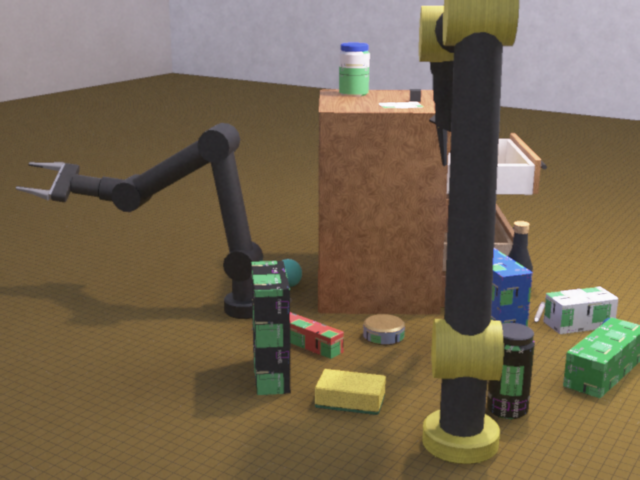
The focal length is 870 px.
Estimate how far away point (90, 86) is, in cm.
499.0
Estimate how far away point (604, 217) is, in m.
2.611
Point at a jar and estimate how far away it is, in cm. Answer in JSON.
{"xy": [515, 374], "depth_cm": 145.8}
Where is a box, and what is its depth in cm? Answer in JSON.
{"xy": [579, 309], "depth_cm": 181.5}
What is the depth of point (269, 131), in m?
3.801
